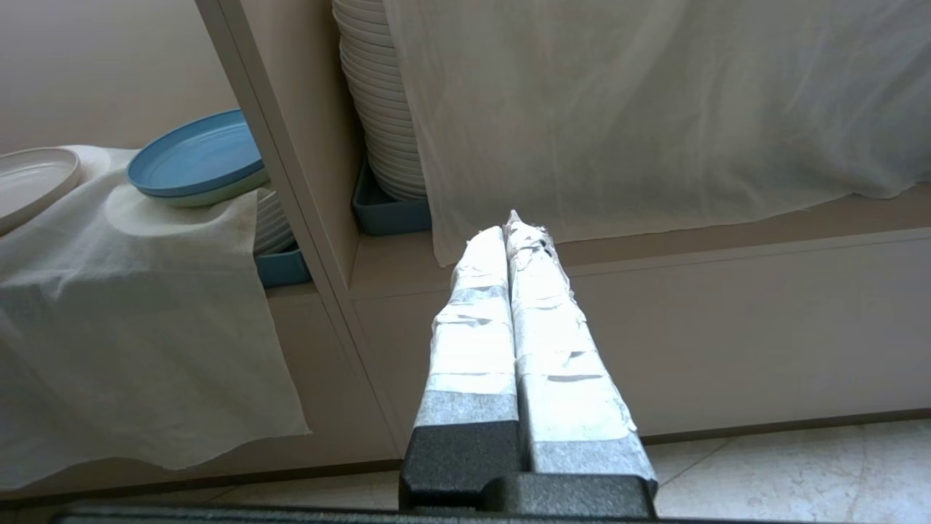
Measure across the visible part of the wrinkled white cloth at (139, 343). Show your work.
Actual size ≈ 39.9 cm
Edges: (116, 150), (154, 464)
Size in pixels = √((154 - 116)² + (464 - 150)²) = 316 px
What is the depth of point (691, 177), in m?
0.484
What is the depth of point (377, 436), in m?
0.658
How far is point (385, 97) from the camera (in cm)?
47.7
